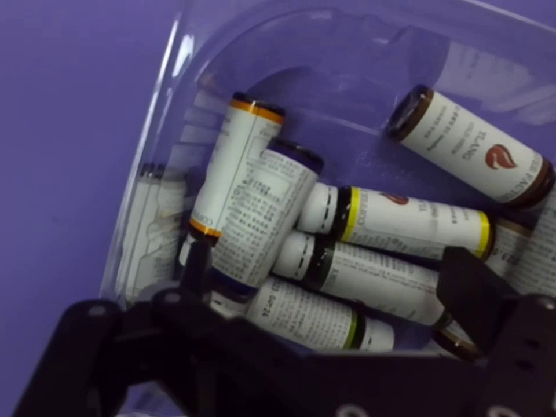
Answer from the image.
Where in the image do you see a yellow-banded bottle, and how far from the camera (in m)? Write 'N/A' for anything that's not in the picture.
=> (x=414, y=222), 0.175 m
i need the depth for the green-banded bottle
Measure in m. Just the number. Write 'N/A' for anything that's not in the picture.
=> 0.183
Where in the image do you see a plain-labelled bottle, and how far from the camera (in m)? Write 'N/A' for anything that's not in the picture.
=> (x=379, y=283), 0.178 m
